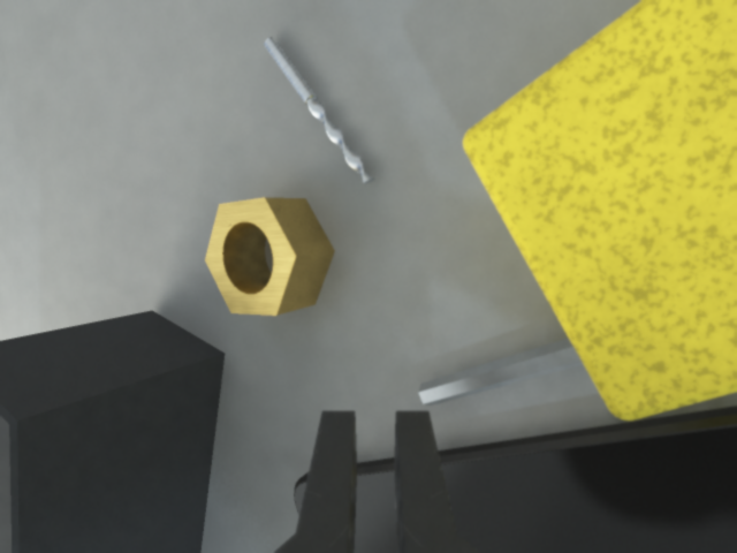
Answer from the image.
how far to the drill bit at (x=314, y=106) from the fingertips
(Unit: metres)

Estimated at 0.107 metres.

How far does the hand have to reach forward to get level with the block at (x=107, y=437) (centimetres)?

About 3.2 centimetres, forward only.

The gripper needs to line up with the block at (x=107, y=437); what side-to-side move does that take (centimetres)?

Approximately 9.4 centimetres to the left.

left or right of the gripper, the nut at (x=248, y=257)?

It's left for the nut at (x=248, y=257).

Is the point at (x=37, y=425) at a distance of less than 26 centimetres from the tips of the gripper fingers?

Yes.

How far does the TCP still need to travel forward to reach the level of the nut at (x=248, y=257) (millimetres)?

About 72 millimetres, forward only.

